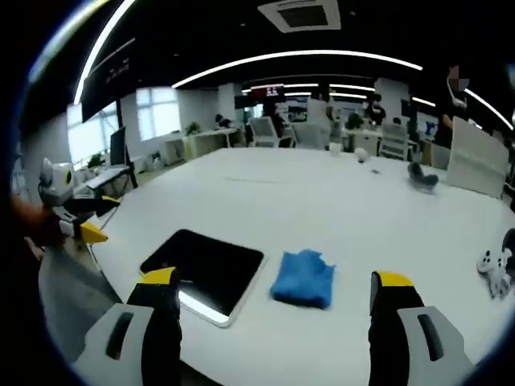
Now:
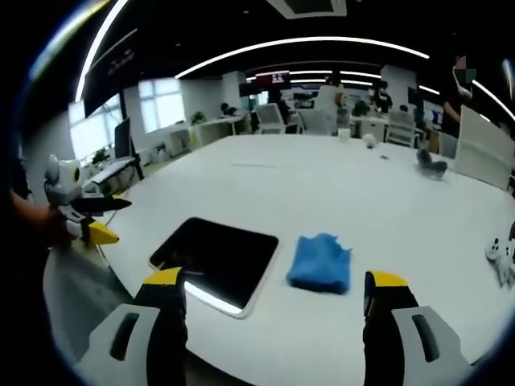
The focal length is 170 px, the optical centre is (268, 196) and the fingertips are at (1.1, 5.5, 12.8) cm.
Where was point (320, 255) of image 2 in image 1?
[304, 271]
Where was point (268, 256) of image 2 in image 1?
[253, 269]
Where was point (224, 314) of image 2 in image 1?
[208, 322]
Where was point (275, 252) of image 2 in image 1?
[260, 266]
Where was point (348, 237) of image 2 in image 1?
[334, 253]
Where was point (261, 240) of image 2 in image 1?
[246, 253]
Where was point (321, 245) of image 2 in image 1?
[305, 261]
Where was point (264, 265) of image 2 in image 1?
[249, 278]
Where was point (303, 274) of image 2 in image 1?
[286, 289]
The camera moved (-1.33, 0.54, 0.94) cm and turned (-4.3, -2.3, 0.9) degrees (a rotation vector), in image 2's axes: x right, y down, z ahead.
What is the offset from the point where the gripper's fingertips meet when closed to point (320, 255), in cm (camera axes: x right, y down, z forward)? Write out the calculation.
In image 1: (304, 271)
Lens distortion: too large to triangulate
Depth ≈ 23.4 cm
Right of the camera ≈ 7.9 cm
Down from the camera ≈ 8.8 cm
Offset = (right, down, depth) − fingertips = (7.9, 8.8, 23.4) − (1.1, 5.5, 12.8) = (6.8, 3.3, 10.6) cm
Between the fingers? no
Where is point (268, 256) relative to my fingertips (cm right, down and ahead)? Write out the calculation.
In image 1: (253, 269)
Lens distortion: small
Without the rotation = (253, 269) rotated by (4.3, 2.3, -0.9) degrees = (261, 254)
Parallax in x = 261 − 268 = -7 px, too small to triangulate
Depth ≈ 26.8 cm
Right of the camera ≈ 0.0 cm
Down from the camera ≈ 9.8 cm
Offset = (right, down, depth) − fingertips = (0.0, 9.8, 26.8) − (1.1, 5.5, 12.8) = (-1.1, 4.3, 14.0) cm
Between the fingers? no
